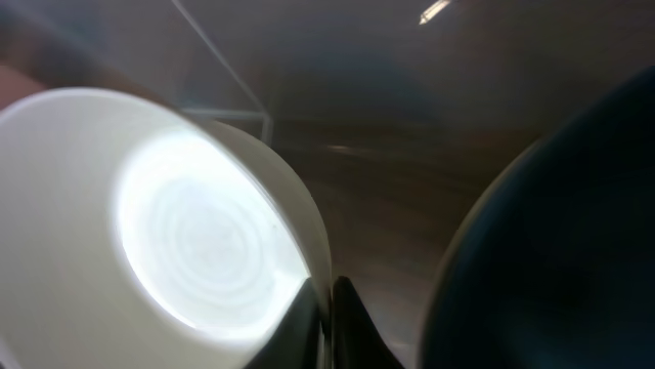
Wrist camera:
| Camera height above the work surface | 17 cm. |
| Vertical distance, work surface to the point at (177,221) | 6 cm. |
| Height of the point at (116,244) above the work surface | 6 cm. |
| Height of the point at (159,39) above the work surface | 0 cm. |
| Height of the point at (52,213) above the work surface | 7 cm. |
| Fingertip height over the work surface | 7 cm. |
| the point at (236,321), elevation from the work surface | 4 cm. |
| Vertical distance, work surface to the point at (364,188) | 0 cm. |
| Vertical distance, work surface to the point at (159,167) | 6 cm. |
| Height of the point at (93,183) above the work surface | 7 cm. |
